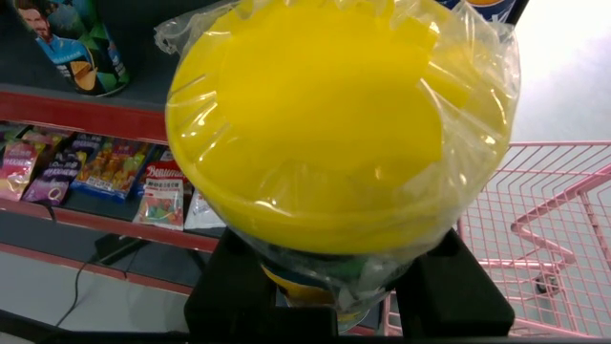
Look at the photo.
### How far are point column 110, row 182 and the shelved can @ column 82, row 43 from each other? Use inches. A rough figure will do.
About 22 in apart.

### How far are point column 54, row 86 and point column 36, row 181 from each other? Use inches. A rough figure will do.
About 23 in apart.

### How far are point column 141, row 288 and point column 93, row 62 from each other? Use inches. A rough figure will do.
About 40 in apart.

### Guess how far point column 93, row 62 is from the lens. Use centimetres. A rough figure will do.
Close to 33 cm.

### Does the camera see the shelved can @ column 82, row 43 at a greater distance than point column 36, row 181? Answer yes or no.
No

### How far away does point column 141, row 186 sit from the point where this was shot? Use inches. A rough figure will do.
Close to 31 in.

